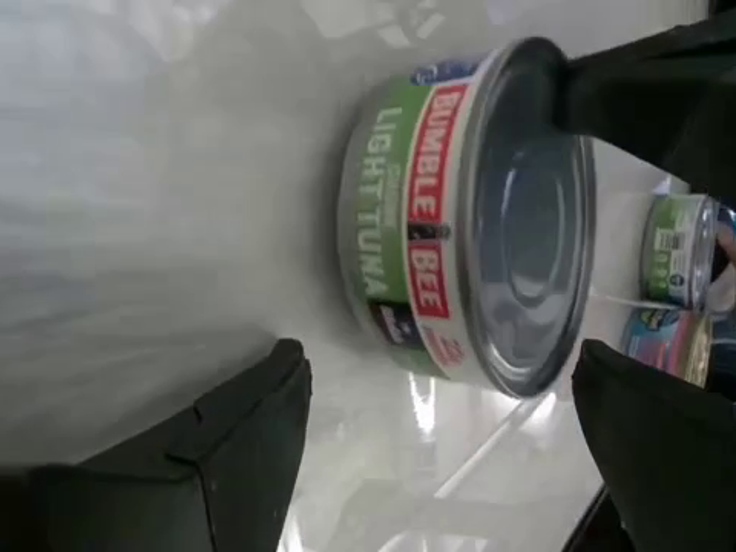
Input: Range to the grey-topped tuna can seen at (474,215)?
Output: 3.7in.
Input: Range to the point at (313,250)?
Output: 4.5in.
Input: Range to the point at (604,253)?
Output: 11.0in.
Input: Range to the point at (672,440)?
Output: 2.7in.
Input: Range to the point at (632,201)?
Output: 12.2in.
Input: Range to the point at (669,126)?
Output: 5.1in.
